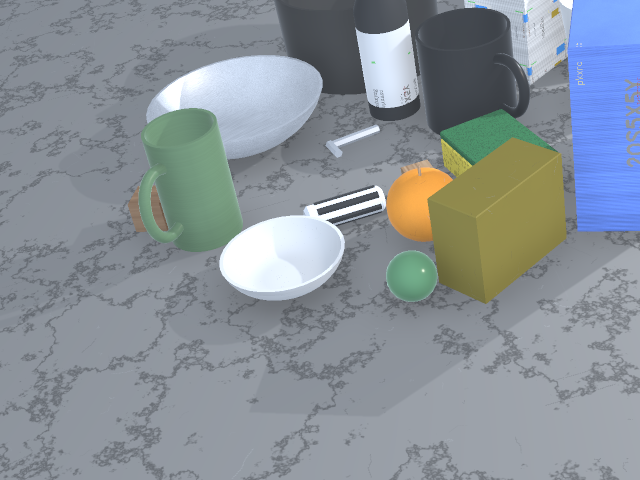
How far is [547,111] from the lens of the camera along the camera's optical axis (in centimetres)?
110.3

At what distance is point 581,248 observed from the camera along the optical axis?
0.923 meters

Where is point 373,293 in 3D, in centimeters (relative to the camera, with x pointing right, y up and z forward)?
(4.2, -4.2, 92.2)

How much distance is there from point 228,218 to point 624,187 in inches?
13.08

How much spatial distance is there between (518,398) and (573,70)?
24.6 centimetres

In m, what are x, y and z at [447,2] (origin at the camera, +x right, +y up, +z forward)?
(0.147, 0.273, 1.338)

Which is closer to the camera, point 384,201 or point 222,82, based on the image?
point 384,201

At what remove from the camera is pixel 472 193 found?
866mm

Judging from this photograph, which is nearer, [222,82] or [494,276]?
[494,276]

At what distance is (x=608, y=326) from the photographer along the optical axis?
84.3cm

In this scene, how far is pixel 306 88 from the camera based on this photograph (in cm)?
116.9

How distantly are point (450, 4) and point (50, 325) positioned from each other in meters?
0.626

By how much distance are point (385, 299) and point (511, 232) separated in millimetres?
112

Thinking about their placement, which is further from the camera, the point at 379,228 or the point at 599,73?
the point at 379,228

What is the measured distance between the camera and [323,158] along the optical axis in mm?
1104

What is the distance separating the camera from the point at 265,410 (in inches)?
32.82

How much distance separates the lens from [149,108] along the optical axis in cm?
115.3
